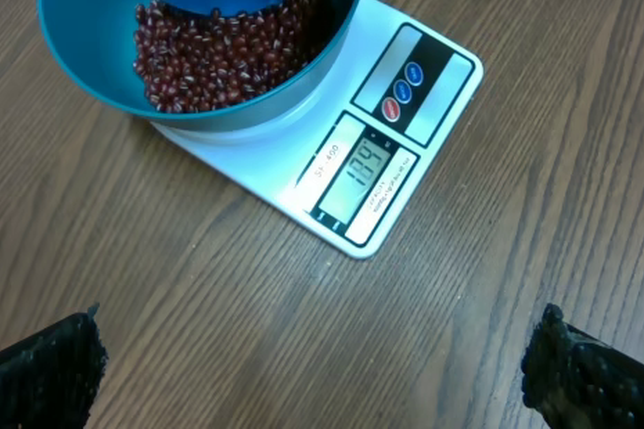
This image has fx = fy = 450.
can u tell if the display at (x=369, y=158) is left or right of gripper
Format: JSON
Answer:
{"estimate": "right"}
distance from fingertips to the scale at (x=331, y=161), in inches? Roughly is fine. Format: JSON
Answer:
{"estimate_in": 7}
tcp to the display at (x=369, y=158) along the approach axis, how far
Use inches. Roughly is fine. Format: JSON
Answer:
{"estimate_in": 7}
